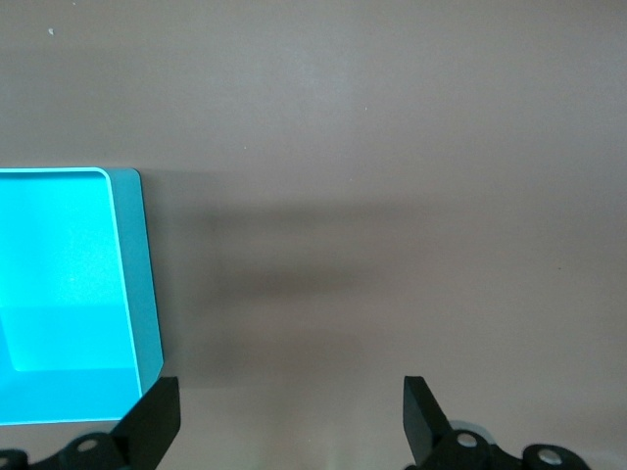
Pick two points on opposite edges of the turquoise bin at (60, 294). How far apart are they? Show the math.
Real size ≈ 32.8 cm
Opposite edges: (81, 167), (81, 421)
Size in the image = 421 - 167 = 254 px
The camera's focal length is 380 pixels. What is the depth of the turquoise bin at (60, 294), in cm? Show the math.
Distance = focal length * real size / size in the image = 380 * 32.8 / 254 = 49.1 cm
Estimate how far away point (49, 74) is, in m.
0.457
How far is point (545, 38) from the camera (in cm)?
47.0
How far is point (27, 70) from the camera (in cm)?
45.5
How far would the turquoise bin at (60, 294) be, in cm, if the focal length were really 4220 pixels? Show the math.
Distance = focal length * real size / size in the image = 4220 * 32.8 / 254 = 544.9 cm
